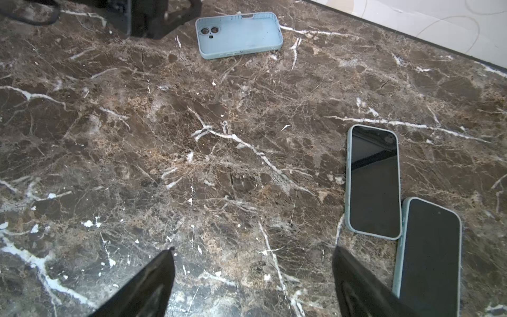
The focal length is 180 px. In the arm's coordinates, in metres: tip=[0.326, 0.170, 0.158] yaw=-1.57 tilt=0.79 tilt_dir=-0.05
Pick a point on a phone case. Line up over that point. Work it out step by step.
Phone case: at (229, 35)
Going straight down, the gripper lands at: (246, 235)
Error right in the image ≈ -0.031 m
Error up in the image ≈ 0.312 m
Image right, in the arm's axes = (cos(yaw), sin(yaw)) = (cos(-1.57), sin(-1.57)) = (0.001, -1.000)
Image up, in the arm's axes = (-sin(yaw), cos(yaw)) = (1.000, 0.001)
Move = error right * image right + error up * image up = -0.031 * (0.001, -1.000) + 0.312 * (1.000, 0.001) = (0.312, 0.031) m
New position = tip + move = (0.326, 0.170) + (0.312, 0.031) = (0.638, 0.201) m
Length of the move = sqrt(0.312^2 + 0.031^2) = 0.314 m
Lined up before moving (within 0.02 m)? 0.314 >= 0.02, so no
